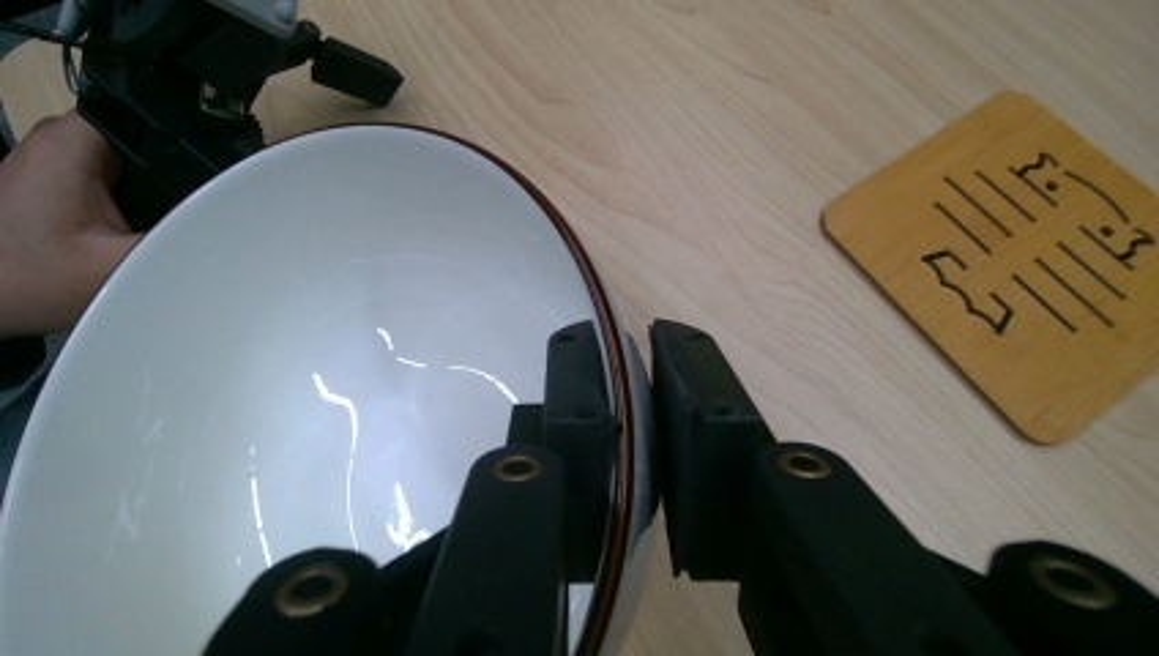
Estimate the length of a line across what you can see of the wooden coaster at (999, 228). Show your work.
Physical span ≈ 14.0 cm
Opposite edges: (921, 143), (1146, 373)
Span in pixels = √((1146 - 921)² + (373 - 143)²) = 322 px
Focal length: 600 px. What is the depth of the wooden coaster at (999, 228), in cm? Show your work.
Distance from the camera = focal length · physical span / span in pixels = 600 · 14.0 / 322 = 26.1 cm
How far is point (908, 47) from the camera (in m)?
0.33
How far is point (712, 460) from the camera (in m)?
0.08
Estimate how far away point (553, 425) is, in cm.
7.5
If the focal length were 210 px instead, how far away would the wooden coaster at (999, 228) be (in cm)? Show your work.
Distance from the camera = focal length · physical span / span in pixels = 210 · 14.0 / 322 = 9.1 cm
